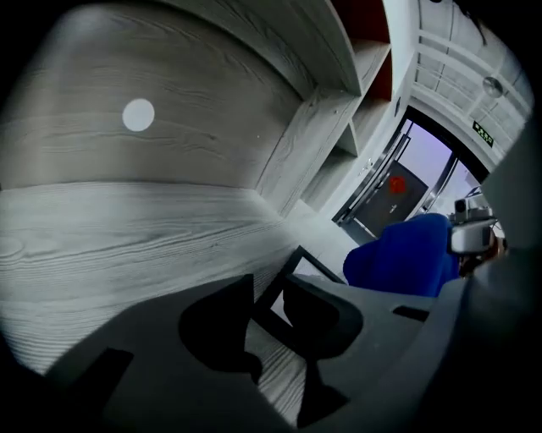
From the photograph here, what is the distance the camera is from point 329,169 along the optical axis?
18.53 inches

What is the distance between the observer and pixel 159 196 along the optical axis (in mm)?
167

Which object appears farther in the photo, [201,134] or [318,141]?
[318,141]

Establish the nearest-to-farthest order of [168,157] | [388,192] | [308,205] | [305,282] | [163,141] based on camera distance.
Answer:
[305,282], [163,141], [168,157], [308,205], [388,192]

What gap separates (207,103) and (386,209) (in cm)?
422.5

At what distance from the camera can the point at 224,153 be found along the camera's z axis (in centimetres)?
24.6

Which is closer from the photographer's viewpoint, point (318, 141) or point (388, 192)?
point (318, 141)

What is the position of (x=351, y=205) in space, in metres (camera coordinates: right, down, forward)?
(2.138, -0.304, 3.080)

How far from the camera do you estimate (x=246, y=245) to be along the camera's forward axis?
0.609 feet

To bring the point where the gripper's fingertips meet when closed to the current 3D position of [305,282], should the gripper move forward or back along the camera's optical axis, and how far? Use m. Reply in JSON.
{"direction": "back", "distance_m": 0.030}

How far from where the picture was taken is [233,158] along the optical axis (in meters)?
0.266

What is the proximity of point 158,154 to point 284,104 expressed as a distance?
27.7 cm

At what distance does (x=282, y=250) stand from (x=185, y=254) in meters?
0.149

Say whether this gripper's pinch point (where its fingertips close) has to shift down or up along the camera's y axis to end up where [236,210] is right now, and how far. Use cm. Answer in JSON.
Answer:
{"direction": "up", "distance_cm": 6.6}

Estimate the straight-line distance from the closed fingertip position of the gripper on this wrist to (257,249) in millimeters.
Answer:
86

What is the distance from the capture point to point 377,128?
0.337 metres

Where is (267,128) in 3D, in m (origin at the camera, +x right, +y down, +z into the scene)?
(-0.008, -0.203, 0.262)

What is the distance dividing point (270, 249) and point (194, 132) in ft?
0.794

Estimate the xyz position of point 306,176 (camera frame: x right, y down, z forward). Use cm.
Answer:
(8.0, -8.9, 27.1)

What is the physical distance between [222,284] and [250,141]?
11.21 inches

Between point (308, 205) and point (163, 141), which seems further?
point (308, 205)

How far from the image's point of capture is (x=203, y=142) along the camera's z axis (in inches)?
7.98

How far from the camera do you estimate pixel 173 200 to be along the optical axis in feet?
0.579

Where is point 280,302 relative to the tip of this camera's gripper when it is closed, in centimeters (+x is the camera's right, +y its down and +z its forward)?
(0.3, 4.5, 1.9)

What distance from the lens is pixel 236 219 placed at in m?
0.225

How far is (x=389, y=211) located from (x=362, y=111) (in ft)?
12.424

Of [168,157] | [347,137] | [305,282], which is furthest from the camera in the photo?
[347,137]
